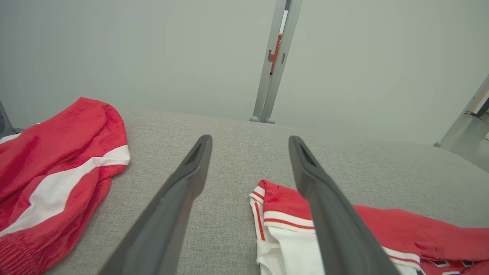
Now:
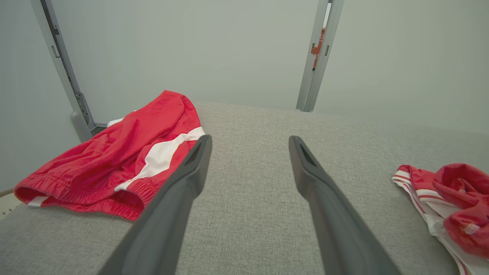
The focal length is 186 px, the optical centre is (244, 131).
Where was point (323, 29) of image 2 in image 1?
[280, 35]
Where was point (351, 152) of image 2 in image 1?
hidden
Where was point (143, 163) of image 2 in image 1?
[27, 204]
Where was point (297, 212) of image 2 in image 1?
[232, 261]
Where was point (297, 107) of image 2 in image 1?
[254, 117]
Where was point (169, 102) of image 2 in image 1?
[86, 112]
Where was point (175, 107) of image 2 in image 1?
[93, 119]
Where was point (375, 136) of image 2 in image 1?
[325, 151]
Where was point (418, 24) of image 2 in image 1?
[367, 38]
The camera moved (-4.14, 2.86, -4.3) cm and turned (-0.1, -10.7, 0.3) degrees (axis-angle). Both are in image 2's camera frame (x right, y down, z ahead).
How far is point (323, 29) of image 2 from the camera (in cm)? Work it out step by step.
In image 1: (280, 35)
Lens distortion: small
Without the rotation = (280, 35) rotated by (0.1, 10.7, -0.3) degrees = (317, 29)
Parallax in x = 317 - 323 = -6 px, too small to triangulate
Depth by eye ~ 64.6 cm
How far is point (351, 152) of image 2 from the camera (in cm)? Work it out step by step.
In image 1: hidden, so can't triangulate
Depth by eye ~ 31.9 cm
